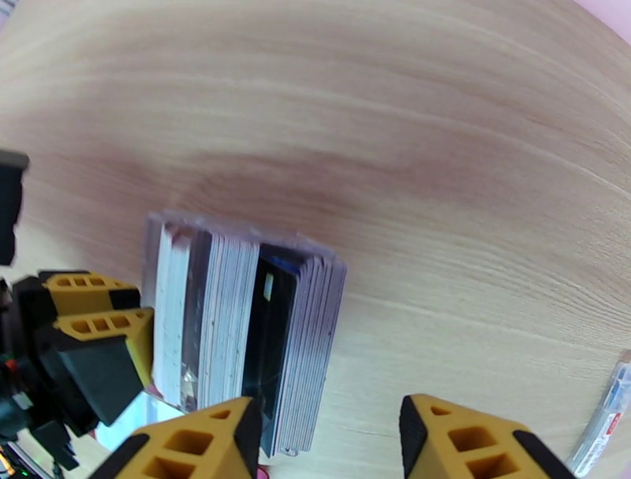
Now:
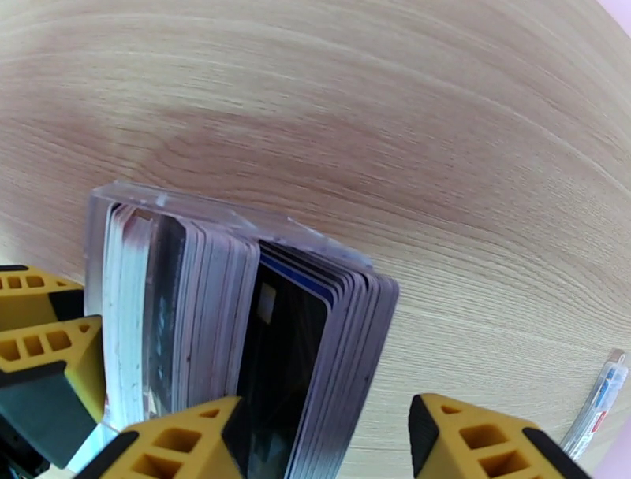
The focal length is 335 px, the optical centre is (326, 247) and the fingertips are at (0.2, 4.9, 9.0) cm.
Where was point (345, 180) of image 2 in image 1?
[346, 202]
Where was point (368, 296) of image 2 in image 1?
[324, 272]
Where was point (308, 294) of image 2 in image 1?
[287, 274]
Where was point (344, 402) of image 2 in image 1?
[315, 351]
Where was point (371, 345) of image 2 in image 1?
[330, 308]
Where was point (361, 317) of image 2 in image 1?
[320, 287]
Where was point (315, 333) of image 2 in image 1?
[292, 302]
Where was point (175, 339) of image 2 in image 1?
[204, 311]
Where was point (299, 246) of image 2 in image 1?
[284, 244]
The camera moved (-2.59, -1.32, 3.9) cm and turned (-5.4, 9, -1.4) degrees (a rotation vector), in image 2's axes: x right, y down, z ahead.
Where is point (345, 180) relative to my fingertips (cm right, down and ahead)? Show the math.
In image 1: (346, 202)
Lens distortion: small
With the camera's turn undone = (346, 202) rotated by (5.4, -9, 1.4) degrees = (295, 169)
Disparity in x = 295 - 345 = -50 px
Pixels from centre = 295 - 326 = -31 px
Depth = (focal length * move right - pixels from centre * move ahead) / disparity = (335 * (-2.59) - (-31) * 3.9) / (-50) = (-867.65 - (-120.9)) / (-50) = -746.75 / (-50) = 14.9 cm
Right of the camera = (x - centre x) * depth / focal length = (345 - 326) * 14.9 / 335 = 0.8 cm
Down from the camera = (y - centre y) * depth / focal length = (180 - 247) * 14.9 / 335 = -3.0 cm
Offset = (right, down, depth) - fingertips = (0.8, -3.0, 14.9) - (0.2, 4.9, 9.0) = (0.6, -7.9, 5.9) cm
Between the fingers? no
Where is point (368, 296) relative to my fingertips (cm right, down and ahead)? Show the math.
In image 1: (324, 272)
Lens distortion: small
With the camera's turn undone = (324, 272) rotated by (5.4, -9, 1.4) degrees = (271, 240)
Disparity in x = 271 - 368 = -97 px
Pixels from centre = 271 - 326 = -55 px
Depth = (focal length * move right - pixels from centre * move ahead) / disparity = (335 * (-2.59) - (-55) * 3.9) / (-97) = (-867.65 - (-214.5)) / (-97) = -653.15 / (-97) = 6.7 cm
Right of the camera = (x - centre x) * depth / focal length = (368 - 326) * 6.7 / 335 = 0.8 cm
Down from the camera = (y - centre y) * depth / focal length = (296 - 247) * 6.7 / 335 = 1.0 cm
Offset = (right, down, depth) - fingertips = (0.8, 1.0, 6.7) - (0.2, 4.9, 9.0) = (0.6, -3.9, -2.3) cm
Between the fingers? no
